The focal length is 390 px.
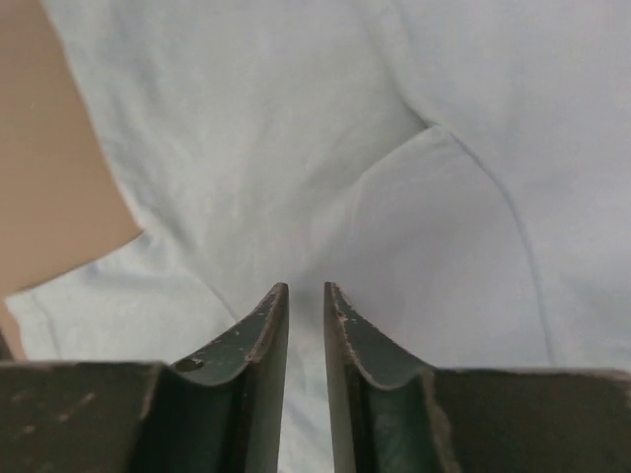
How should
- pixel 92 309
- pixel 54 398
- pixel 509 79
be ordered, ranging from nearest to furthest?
pixel 54 398
pixel 509 79
pixel 92 309

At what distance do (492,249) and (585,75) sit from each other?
119mm

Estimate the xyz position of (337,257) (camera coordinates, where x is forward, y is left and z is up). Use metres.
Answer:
(0.255, -0.015, -0.012)

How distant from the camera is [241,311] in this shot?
26.2 cm

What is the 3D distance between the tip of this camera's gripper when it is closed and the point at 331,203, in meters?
0.11

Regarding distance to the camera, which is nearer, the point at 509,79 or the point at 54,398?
the point at 54,398

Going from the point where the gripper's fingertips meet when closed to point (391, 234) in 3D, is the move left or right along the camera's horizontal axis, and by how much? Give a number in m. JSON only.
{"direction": "right", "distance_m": 0.053}

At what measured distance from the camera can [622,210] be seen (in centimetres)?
24.2

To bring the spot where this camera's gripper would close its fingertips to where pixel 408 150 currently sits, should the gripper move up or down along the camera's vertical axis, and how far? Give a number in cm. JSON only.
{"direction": "up", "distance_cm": 7.7}

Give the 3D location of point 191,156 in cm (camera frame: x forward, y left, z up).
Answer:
(25.0, 8.0, 5.4)

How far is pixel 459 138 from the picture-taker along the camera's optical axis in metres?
0.24

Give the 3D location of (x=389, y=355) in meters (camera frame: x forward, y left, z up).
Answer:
(0.083, -0.016, -0.025)

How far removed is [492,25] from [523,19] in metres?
0.02

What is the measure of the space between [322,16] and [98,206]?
0.19 m

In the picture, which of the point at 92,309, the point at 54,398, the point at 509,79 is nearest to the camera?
the point at 54,398

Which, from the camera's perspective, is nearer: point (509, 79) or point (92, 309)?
point (509, 79)

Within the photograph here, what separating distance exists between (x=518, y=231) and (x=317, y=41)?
17.4 centimetres

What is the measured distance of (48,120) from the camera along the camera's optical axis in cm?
25.2

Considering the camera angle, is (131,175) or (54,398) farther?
(131,175)

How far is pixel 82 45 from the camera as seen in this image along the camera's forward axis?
24.4 centimetres

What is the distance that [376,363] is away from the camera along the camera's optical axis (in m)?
0.08

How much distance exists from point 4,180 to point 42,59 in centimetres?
8.5

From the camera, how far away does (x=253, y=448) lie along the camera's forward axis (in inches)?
2.38

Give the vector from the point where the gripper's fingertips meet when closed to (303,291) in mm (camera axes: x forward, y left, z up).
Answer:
(110, 5, -14)

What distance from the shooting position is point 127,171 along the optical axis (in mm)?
252

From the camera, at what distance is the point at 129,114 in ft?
0.81

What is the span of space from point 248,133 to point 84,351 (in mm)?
192
